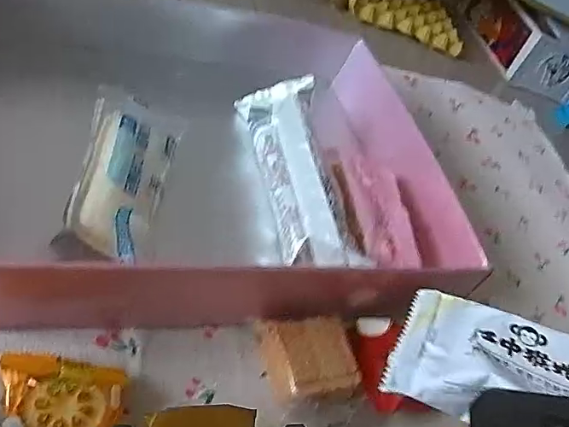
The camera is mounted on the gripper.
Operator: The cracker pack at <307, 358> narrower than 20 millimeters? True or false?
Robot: false
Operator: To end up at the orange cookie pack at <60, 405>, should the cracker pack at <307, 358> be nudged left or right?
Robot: left
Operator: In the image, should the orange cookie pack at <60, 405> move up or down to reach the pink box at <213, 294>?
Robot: up
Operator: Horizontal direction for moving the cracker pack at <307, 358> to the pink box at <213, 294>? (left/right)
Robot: left
